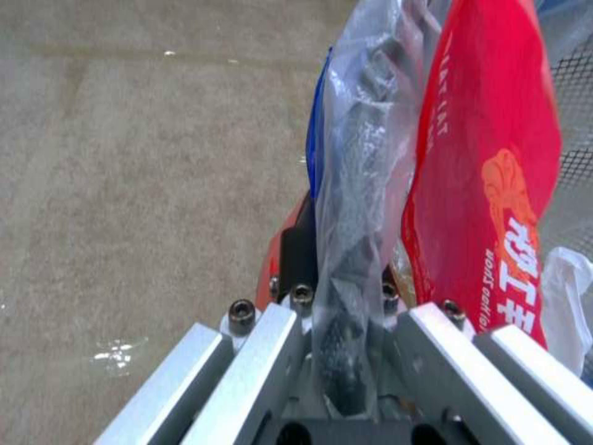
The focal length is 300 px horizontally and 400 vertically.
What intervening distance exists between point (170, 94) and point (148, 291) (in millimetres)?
412

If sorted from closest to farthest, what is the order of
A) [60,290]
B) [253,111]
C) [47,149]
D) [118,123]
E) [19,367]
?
[19,367] < [60,290] < [47,149] < [118,123] < [253,111]

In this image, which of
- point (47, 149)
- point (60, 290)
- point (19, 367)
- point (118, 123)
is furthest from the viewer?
point (118, 123)

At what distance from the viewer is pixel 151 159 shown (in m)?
0.628

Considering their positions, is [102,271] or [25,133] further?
[25,133]

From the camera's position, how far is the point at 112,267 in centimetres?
49.9

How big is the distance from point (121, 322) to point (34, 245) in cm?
19.2

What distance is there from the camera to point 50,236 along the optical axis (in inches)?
19.97

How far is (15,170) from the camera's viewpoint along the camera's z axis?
0.556m

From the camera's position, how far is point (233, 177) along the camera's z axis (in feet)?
2.113

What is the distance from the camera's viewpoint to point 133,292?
0.486m

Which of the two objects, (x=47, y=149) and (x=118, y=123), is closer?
(x=47, y=149)

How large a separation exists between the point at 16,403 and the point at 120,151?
36.9 cm

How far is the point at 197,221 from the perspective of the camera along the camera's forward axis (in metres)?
0.574

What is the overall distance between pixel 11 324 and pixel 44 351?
62 mm

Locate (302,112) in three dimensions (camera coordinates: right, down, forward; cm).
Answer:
(1.6, -21.7, 79.7)

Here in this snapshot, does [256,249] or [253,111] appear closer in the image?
[256,249]

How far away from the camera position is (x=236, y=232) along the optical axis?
579 mm

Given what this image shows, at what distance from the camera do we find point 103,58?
0.763 m

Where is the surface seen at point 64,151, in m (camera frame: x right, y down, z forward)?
(-0.466, -0.107, 0.598)

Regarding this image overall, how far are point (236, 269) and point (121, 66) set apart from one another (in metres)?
0.539

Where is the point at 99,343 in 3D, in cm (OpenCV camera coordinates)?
(-29.2, 13.4, 44.1)

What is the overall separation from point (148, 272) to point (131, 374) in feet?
0.418
